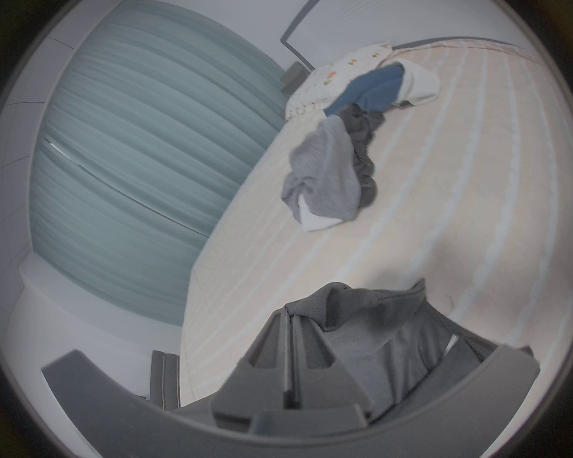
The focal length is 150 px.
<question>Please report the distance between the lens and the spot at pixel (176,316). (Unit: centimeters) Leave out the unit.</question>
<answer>180.6</answer>
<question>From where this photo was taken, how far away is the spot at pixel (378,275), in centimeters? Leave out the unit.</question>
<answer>19.1</answer>
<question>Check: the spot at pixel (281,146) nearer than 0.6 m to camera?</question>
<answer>no</answer>
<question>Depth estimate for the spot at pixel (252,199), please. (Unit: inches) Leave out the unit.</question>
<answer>29.2</answer>
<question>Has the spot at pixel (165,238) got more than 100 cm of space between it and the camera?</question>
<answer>yes</answer>
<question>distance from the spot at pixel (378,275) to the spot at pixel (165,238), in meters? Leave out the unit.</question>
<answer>1.731</answer>
